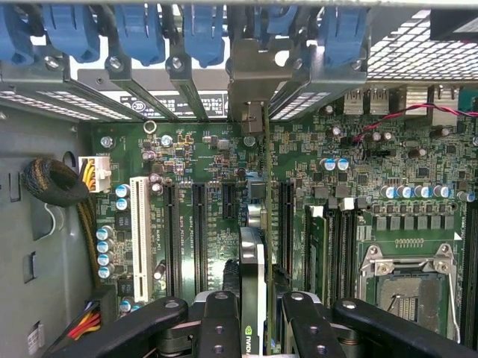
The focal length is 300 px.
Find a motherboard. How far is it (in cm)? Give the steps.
Location: (369, 214)
Edge pixels: (97, 207), (466, 228)
Apparent size = √((466 - 97)² + (228 - 207)²) = 370 px
True size ≈ 27.5 cm
Distance = focal length × true size / apparent size = 300 × 27.5 / 370 = 22.3 cm
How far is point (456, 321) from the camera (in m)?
0.23
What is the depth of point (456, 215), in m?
0.22
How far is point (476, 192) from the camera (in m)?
0.22
